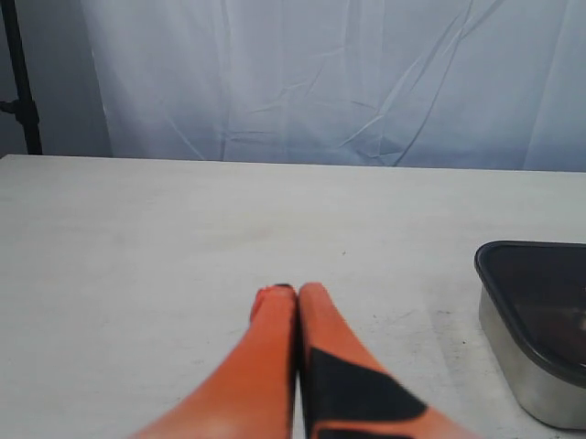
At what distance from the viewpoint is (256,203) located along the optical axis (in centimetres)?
58.3

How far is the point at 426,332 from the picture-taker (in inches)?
15.43

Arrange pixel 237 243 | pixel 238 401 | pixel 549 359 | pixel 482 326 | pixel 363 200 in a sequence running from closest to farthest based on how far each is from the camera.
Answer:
pixel 238 401 < pixel 549 359 < pixel 482 326 < pixel 237 243 < pixel 363 200

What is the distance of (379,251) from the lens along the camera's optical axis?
0.498 metres

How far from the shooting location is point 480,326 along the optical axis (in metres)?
0.401

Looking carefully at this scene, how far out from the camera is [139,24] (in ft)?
2.233

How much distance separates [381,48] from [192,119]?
32.0cm

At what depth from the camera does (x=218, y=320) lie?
1.302ft

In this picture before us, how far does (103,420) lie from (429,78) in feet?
2.039

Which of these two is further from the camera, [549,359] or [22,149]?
[22,149]

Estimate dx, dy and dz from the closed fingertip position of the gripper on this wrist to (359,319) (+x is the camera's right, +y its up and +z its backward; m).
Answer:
(0.059, -0.076, -0.283)

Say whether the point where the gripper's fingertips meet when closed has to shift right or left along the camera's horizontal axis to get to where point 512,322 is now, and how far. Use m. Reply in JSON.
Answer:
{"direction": "right", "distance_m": 0.153}

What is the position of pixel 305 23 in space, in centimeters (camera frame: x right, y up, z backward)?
(2.1, 26.0, -66.9)

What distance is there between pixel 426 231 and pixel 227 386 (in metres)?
0.495

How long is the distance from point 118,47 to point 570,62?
2.252 ft

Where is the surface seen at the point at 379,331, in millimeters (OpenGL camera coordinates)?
(76, -114, -390)

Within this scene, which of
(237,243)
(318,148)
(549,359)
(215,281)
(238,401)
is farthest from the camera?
(318,148)

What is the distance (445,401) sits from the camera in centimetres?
33.1

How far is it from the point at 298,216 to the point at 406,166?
29.7 cm

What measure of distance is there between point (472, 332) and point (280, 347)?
0.359 meters

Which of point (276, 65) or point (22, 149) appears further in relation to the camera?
point (22, 149)

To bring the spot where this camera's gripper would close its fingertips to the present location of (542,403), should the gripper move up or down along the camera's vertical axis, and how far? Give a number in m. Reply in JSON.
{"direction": "down", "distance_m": 0.106}

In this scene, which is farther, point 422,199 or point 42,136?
point 42,136

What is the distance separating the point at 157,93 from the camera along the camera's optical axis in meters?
0.729

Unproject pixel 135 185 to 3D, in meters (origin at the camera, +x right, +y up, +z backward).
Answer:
(-0.213, 0.019, -0.619)

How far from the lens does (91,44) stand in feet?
2.293

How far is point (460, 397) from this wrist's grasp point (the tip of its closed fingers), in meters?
0.274
